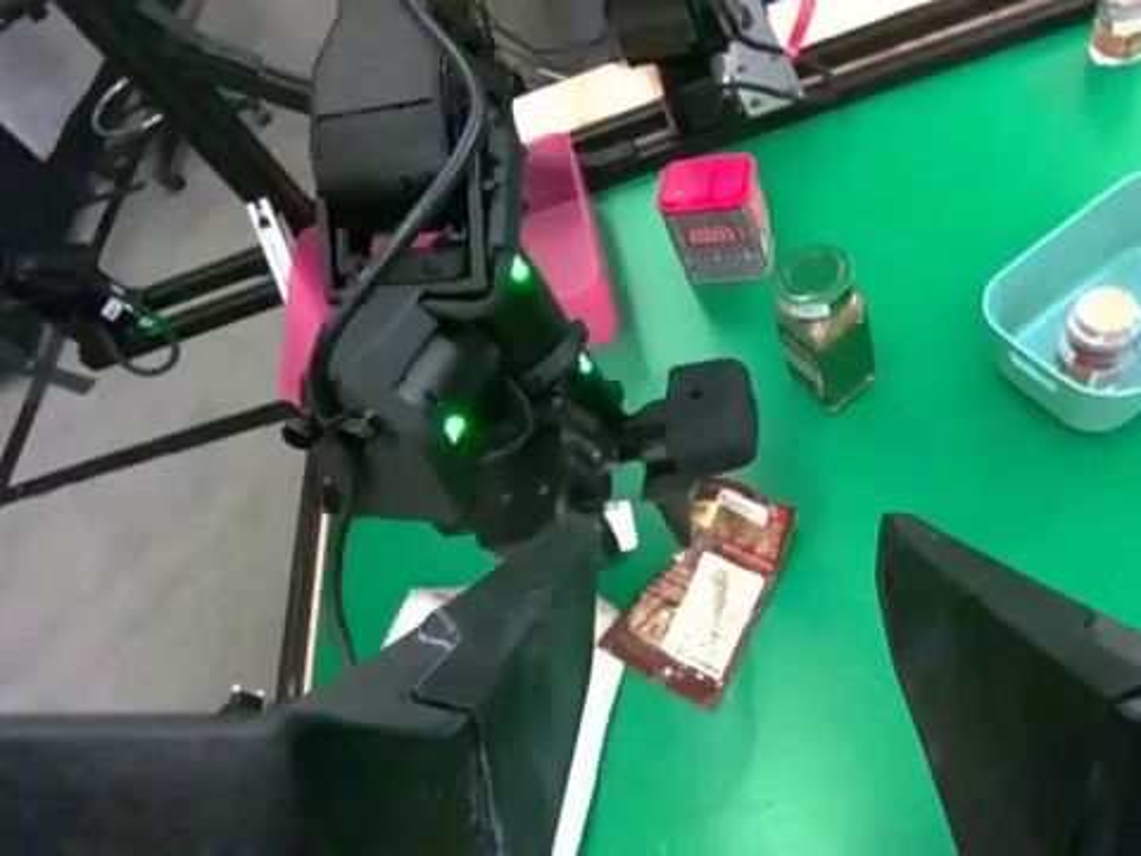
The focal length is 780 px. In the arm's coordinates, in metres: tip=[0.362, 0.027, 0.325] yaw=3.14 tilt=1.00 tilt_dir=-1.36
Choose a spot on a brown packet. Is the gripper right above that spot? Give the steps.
Brown packet: pixel (676, 638)
Spot straight below the gripper: (913, 841)
Error right in the picture ≈ -0.111 m
Error up in the picture ≈ 0.103 m
Picture right, in the arm's axes = (cos(yaw), sin(yaw)) = (cos(3.14), sin(3.14)) = (-1.000, 0.002)
Picture up, in the arm's axes = (-sin(yaw), cos(yaw)) = (-0.002, -1.000)
Move = error right × picture right + error up × picture up = -0.111 × (-1.000, 0.002) + 0.103 × (-0.002, -1.000) = (0.111, -0.103) m
Goal = tip + move = (0.362, 0.027) + (0.111, -0.103) = (0.473, -0.076) m
Distance to move = √(0.111² + (-0.103)²) = 0.151 m
Lined up (within 0.02 m)? 0.151 ≥ 0.02, so no
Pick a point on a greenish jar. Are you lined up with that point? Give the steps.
Greenish jar: pixel (818, 300)
Spot straight below the gripper: (913, 841)
Error right in the picture ≈ -0.001 m
Error up in the picture ≈ 0.246 m
Picture right, in the arm's axes = (cos(yaw), sin(yaw)) = (cos(3.14), sin(3.14)) = (-1.000, 0.002)
Picture up, in the arm's axes = (-sin(yaw), cos(yaw)) = (-0.002, -1.000)
Move = error right × picture right + error up × picture up = -0.001 × (-1.000, 0.002) + 0.246 × (-0.002, -1.000) = (0.001, -0.246) m
Goal = tip + move = (0.362, 0.027) + (0.001, -0.246) = (0.363, -0.219) m
Distance to move = √(0.001² + (-0.246)²) = 0.246 m
Lined up (within 0.02 m)? 0.246 ≥ 0.02, so no
